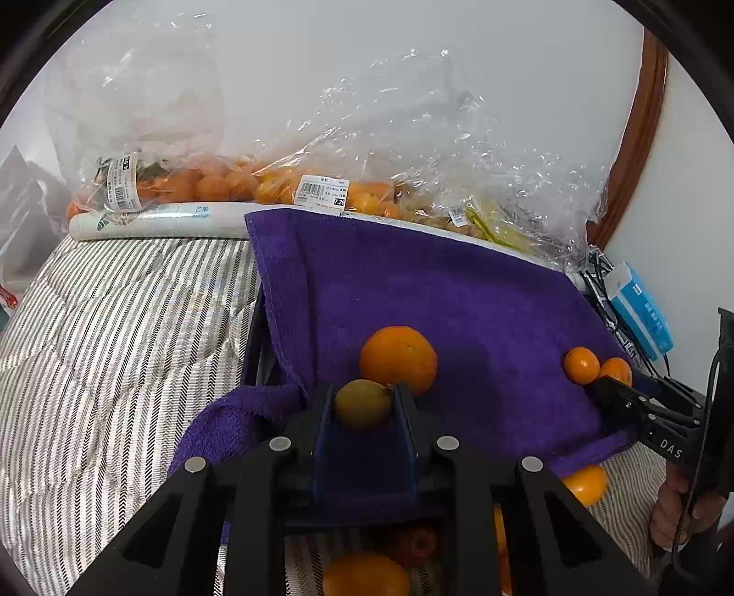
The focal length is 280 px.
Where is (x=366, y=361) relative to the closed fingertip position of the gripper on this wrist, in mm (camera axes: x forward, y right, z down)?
(10, 3, -14)

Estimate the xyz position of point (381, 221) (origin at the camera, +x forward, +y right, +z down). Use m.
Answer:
(0.233, 0.018, -0.084)

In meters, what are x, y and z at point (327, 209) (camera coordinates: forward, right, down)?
(0.250, -0.031, -0.102)

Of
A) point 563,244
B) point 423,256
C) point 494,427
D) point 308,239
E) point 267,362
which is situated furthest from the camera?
point 563,244

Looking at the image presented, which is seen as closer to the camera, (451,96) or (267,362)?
(267,362)

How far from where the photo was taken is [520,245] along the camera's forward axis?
29.3cm

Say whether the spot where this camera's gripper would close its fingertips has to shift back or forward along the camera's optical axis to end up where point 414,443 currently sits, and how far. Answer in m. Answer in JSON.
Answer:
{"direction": "back", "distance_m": 0.055}

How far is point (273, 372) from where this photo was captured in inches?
5.01

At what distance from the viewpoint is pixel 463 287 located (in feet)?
0.803

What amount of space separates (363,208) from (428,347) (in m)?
0.179

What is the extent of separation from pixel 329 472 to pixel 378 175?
301mm

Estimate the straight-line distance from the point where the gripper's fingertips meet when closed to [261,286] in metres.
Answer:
0.077

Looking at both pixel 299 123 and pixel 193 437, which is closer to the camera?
pixel 193 437

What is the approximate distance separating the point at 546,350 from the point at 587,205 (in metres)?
0.380

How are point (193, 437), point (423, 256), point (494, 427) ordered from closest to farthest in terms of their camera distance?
point (193, 437) < point (494, 427) < point (423, 256)

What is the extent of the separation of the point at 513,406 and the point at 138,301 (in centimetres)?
27.3

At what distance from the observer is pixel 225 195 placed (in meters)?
0.254

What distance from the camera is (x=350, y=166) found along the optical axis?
0.285 meters

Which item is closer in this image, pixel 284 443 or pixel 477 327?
pixel 284 443

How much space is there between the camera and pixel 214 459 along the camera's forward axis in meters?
0.079

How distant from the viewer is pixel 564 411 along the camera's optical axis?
171 millimetres

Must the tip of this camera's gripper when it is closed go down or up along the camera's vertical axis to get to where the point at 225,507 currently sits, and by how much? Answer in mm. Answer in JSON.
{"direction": "down", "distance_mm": 20}

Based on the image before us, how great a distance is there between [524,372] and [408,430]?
0.155 meters

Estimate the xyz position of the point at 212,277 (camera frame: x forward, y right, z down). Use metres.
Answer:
(0.192, -0.113, -0.032)

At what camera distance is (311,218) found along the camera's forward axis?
0.208 meters

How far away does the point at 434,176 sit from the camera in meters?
0.300

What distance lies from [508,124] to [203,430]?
50.1cm
